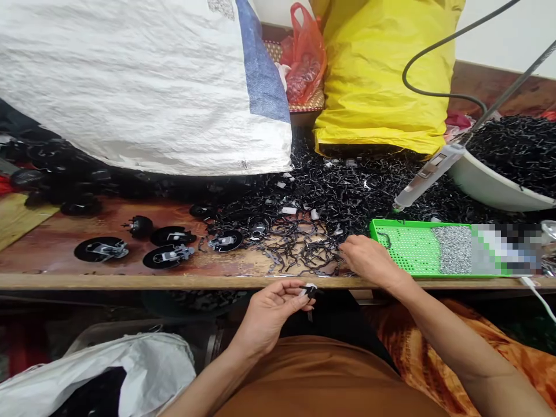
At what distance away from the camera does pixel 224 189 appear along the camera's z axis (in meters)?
0.449

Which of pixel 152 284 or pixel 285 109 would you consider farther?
pixel 285 109

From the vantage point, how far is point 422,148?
36.2cm

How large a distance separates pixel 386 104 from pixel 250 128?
33.7 centimetres

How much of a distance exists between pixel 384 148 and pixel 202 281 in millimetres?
533

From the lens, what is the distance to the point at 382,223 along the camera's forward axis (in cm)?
34.5

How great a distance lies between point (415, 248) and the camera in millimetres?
326

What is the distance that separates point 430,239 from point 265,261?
0.347 metres

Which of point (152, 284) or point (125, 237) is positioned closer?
point (152, 284)

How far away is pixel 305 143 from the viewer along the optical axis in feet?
1.721

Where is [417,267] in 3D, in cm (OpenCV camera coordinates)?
(26.0, 14.9, 29.7)

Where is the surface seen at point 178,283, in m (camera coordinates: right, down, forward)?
(-0.143, 0.150, 0.326)

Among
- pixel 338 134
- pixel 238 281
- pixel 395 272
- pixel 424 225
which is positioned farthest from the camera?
pixel 338 134

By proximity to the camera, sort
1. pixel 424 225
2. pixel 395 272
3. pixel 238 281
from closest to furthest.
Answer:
pixel 395 272, pixel 238 281, pixel 424 225

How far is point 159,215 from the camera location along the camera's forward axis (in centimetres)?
43.8

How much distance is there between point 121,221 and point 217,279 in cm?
24.6

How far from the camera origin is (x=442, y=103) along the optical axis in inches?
15.33

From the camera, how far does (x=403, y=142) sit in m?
0.355

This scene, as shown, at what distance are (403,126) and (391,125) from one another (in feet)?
0.105

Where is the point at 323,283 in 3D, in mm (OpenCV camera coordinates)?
(77, 165, 299)

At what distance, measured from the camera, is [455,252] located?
297mm

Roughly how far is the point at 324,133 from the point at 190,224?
15.81 inches

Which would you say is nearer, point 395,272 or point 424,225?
point 395,272
